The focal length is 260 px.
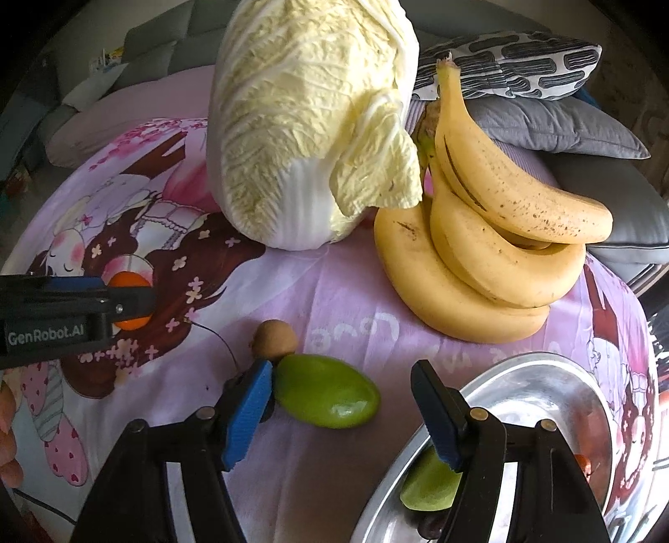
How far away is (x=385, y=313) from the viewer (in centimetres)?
16.3

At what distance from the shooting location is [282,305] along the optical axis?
6.30 inches

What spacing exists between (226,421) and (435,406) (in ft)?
0.229

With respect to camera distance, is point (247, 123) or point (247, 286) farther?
point (247, 286)

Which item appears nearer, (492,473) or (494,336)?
(492,473)

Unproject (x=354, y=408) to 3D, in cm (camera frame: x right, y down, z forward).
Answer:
(0.7, 5.5, 11.4)

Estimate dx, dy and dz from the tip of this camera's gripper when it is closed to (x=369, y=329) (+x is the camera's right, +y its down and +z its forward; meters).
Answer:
(0.017, -0.015, 0.027)

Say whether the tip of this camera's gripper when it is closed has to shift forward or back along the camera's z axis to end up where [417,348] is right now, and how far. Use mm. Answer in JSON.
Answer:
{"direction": "forward", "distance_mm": 27}

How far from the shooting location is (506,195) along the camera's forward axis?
104mm

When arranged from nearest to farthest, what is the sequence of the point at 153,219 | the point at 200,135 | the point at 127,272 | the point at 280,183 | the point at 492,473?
the point at 492,473
the point at 280,183
the point at 127,272
the point at 153,219
the point at 200,135

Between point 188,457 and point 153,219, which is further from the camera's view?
point 153,219

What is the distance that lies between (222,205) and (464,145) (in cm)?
14.3

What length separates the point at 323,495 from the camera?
108 millimetres

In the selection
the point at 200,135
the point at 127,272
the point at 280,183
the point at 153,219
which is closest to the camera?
the point at 280,183

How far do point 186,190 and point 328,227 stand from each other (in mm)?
170

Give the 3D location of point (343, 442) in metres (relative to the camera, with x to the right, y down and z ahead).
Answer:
(0.002, 0.082, 0.125)

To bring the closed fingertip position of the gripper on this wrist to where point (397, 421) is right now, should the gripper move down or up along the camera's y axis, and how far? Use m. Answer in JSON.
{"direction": "down", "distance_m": 0.037}

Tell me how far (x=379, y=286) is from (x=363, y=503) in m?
0.138

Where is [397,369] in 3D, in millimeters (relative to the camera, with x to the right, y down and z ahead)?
(35, 46, 148)

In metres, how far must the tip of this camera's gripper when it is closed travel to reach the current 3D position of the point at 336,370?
0.008

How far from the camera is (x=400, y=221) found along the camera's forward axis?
0.453 feet

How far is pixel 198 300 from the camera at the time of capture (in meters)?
0.157

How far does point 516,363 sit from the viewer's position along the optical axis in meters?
0.121

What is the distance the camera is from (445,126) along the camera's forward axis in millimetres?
100

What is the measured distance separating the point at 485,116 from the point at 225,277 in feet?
1.474

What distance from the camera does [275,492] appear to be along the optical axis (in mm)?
105

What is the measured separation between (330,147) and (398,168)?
3.0 centimetres
